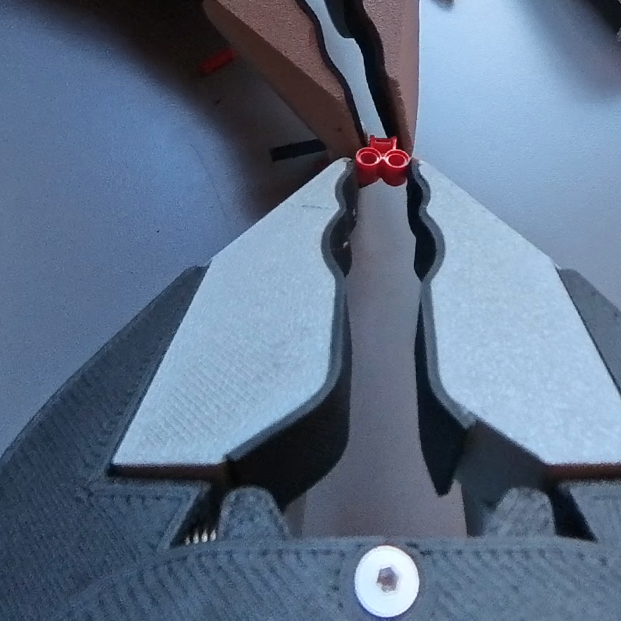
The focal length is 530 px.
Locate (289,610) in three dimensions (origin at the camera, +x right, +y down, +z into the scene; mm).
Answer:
(-1, 26, 54)

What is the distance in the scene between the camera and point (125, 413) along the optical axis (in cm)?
7.7

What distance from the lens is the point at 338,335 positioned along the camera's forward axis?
84mm

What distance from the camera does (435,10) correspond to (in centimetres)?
21.3

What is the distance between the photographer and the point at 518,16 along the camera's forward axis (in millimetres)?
207

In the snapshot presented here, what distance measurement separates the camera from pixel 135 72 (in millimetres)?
218

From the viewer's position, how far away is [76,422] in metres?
0.077

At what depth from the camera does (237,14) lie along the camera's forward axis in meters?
0.132

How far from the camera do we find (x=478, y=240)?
9.8 cm

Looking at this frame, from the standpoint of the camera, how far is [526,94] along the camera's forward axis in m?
0.195
